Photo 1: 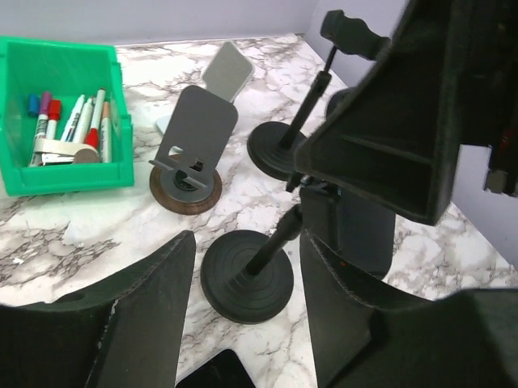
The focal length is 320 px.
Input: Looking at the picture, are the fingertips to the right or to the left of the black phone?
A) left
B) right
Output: B)
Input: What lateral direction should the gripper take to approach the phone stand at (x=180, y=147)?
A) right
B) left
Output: B)
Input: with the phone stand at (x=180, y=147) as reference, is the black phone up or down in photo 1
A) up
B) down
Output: B)
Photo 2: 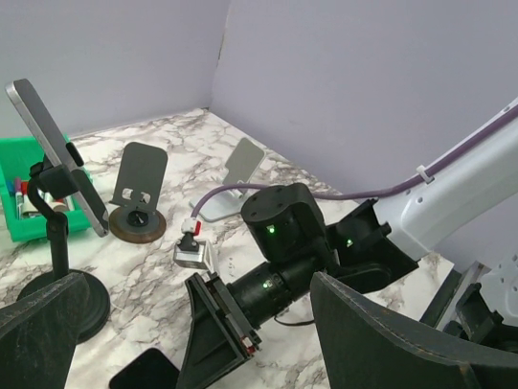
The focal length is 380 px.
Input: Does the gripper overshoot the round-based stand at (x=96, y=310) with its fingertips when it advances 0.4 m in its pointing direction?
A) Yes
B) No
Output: A)
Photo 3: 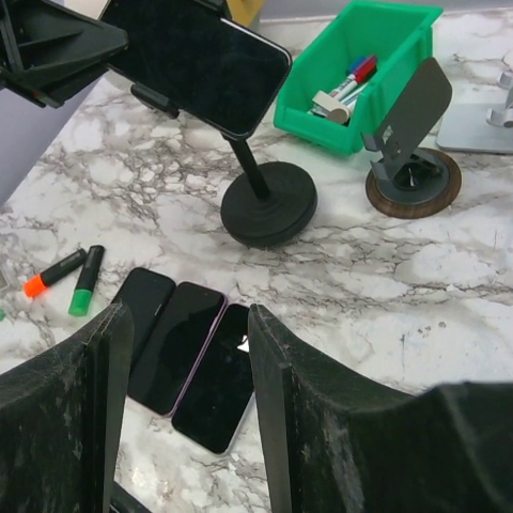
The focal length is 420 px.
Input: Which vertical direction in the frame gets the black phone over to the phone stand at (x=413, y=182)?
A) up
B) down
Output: A)
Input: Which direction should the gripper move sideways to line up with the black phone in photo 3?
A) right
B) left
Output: A)
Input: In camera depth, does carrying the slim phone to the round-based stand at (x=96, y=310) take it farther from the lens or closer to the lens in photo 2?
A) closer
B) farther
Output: B)
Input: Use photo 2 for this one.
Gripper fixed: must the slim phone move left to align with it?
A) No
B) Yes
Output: A)
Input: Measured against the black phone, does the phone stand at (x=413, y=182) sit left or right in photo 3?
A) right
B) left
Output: A)
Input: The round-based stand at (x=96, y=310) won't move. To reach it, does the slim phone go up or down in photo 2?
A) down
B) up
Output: A)
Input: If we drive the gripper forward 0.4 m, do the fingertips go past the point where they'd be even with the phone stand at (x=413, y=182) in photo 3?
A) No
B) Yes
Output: B)
